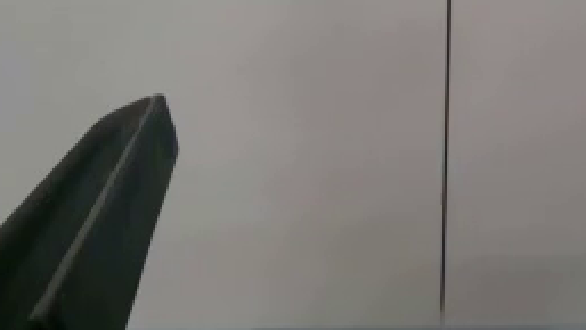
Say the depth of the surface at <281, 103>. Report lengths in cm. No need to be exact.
56 centimeters
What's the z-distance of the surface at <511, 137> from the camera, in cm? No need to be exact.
56 centimeters
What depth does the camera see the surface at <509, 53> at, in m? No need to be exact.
0.51 meters
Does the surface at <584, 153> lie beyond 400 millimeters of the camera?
yes
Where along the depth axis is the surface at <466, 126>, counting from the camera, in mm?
556 millimeters
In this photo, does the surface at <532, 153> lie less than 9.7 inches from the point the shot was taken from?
no
